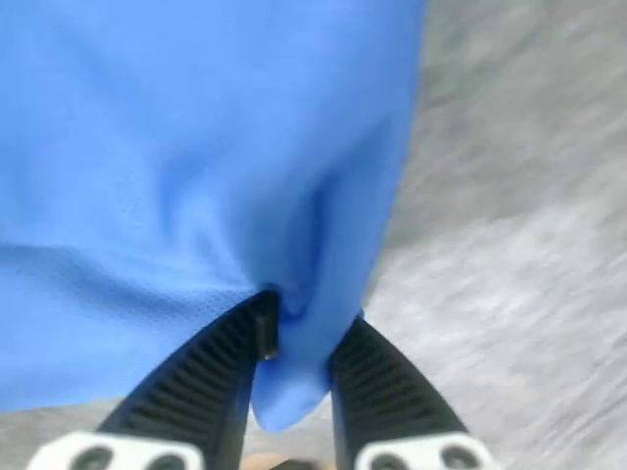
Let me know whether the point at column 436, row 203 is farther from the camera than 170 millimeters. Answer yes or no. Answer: no
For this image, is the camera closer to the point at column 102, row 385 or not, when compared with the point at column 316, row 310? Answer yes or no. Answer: no
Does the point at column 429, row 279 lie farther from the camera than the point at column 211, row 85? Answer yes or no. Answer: yes
